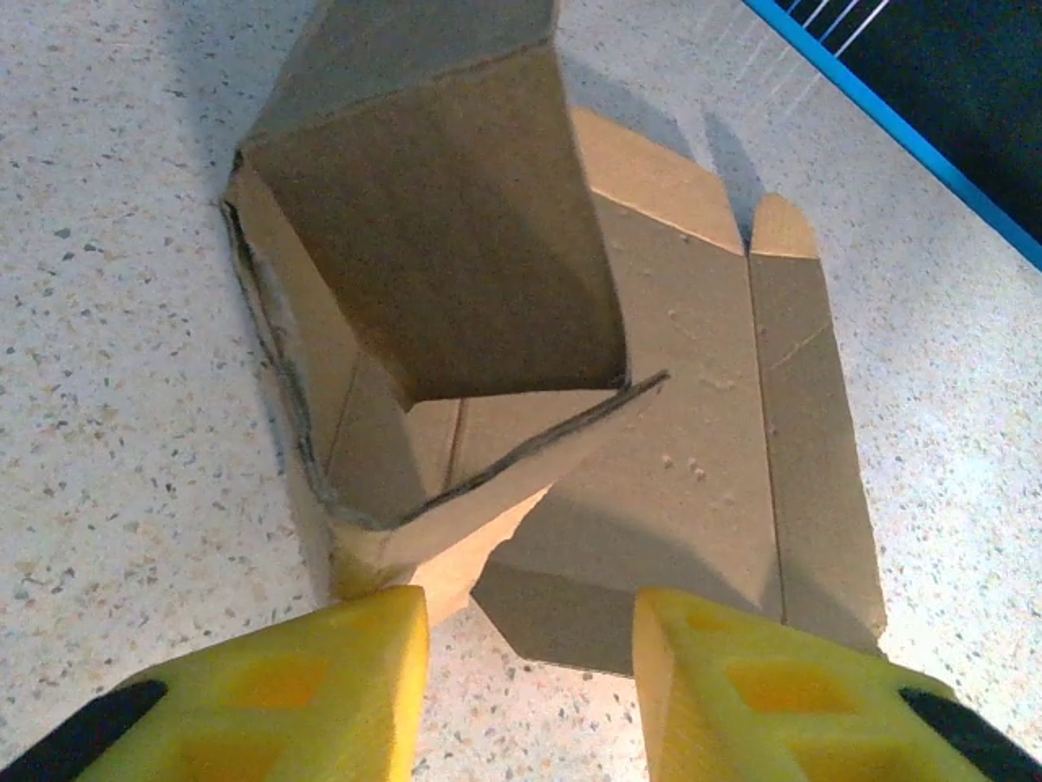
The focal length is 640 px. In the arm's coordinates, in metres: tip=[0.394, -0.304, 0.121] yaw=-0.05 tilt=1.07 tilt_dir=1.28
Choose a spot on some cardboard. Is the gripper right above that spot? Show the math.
Cardboard: pixel (733, 514)
Where the gripper would land: (382, 693)
Gap right in the picture ≈ 0.131 m
Gap up in the picture ≈ 0.071 m
Picture right, in the arm's axes = (cos(yaw), sin(yaw)) = (cos(-0.05), sin(-0.05)) = (0.999, -0.050)
Picture up, in the arm's axes = (-sin(yaw), cos(yaw)) = (0.050, 0.999)
Move = gap right × picture right + gap up × picture up = 0.131 × (0.999, -0.050) + 0.071 × (0.050, 0.999) = (0.134, 0.064) m
New position = tip + move = (0.394, -0.304) + (0.134, 0.064) = (0.528, -0.240) m
Distance to move = √(0.134² + 0.064²) = 0.148 m
Lined up (within 0.02 m)? 0.148 ≥ 0.02, so no
